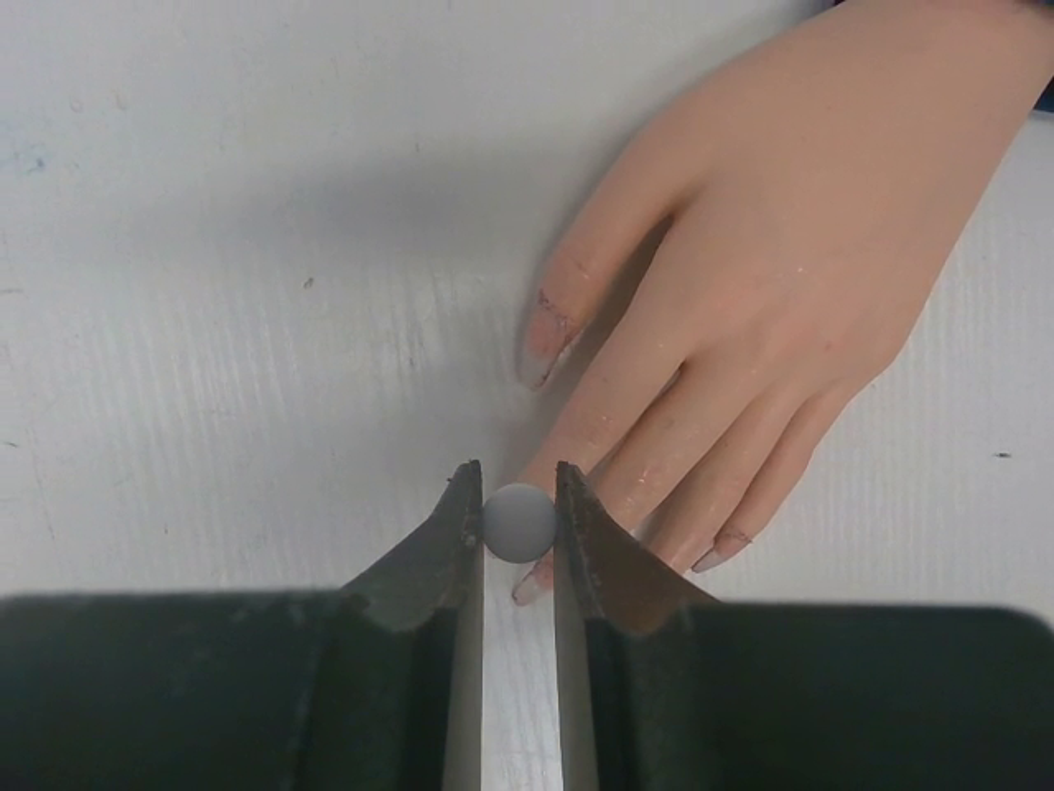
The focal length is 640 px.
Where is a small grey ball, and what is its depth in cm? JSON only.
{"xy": [517, 511], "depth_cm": 12.7}
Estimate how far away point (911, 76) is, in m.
0.141
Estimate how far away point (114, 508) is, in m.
0.188
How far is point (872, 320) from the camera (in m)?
0.154
